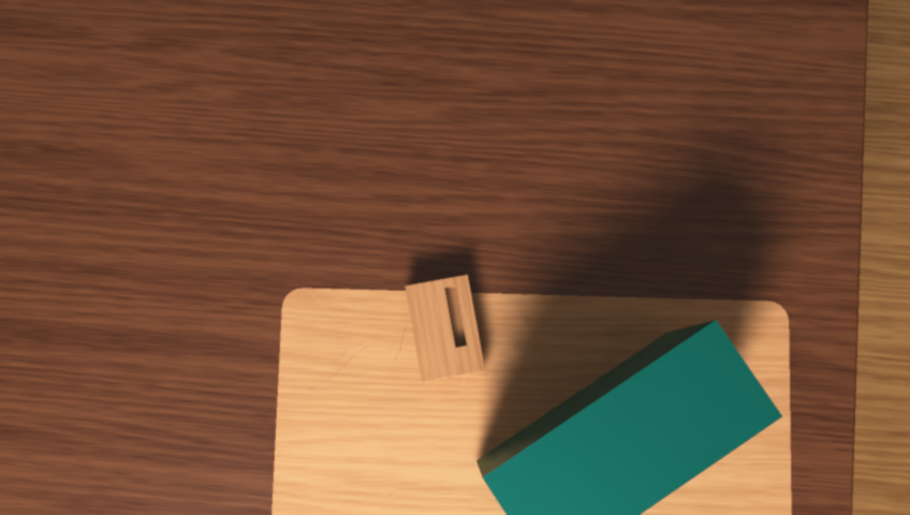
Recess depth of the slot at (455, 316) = 1.2cm
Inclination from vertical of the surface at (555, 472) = 90°
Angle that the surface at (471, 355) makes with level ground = 0°
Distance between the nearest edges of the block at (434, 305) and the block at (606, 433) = 4.9cm
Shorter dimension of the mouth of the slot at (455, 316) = 0.8cm
